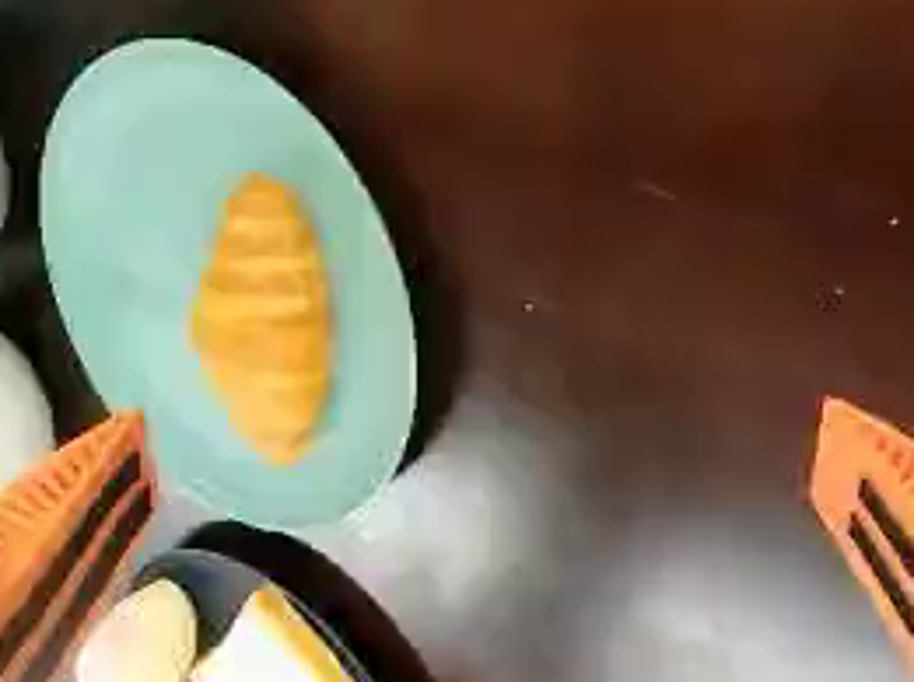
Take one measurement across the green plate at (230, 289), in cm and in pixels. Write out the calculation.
True size ≈ 24.5 cm
Endpoints: (113, 54), (341, 511)
Size in pixels = √((341 - 113)² + (511 - 54)²) = 511 px
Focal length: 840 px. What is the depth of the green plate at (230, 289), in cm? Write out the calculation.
Depth = focal length × true size / size in pixels = 840 × 24.5 / 511 = 40.3 cm
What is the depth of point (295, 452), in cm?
41.0
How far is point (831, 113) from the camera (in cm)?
25.9
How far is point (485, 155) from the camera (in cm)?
32.7
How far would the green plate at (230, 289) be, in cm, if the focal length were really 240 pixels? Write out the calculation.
Depth = focal length × true size / size in pixels = 240 × 24.5 / 511 = 11.5 cm
